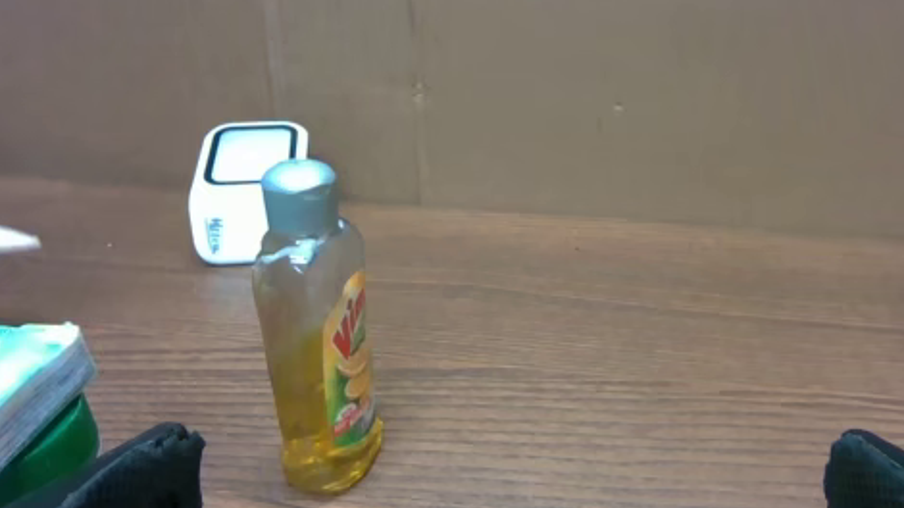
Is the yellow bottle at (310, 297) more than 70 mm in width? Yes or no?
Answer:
No.
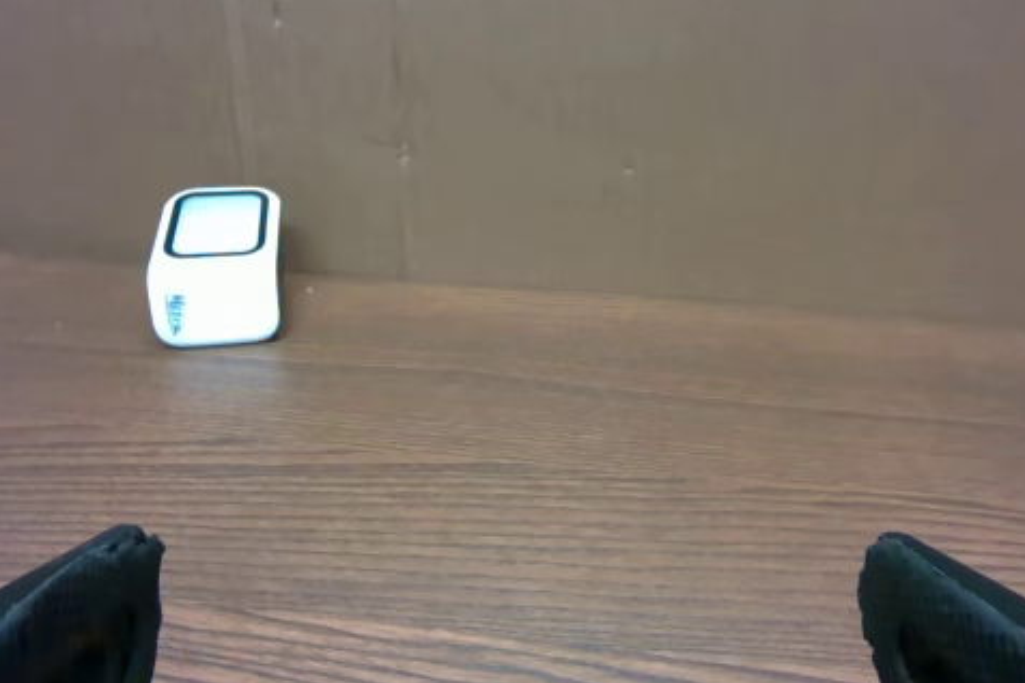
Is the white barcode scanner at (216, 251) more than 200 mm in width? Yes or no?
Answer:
No.
